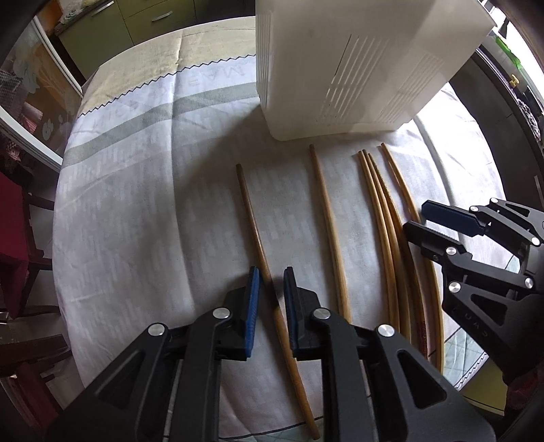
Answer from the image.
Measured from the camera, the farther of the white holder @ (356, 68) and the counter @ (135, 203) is the counter.
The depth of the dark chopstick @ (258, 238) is 13.5 centimeters.
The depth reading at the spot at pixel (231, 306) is 9.0 centimeters.
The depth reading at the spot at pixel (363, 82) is 9.5 centimeters.
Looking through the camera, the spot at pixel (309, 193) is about 14.4 centimeters away.
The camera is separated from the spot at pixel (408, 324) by 12.4 centimeters.
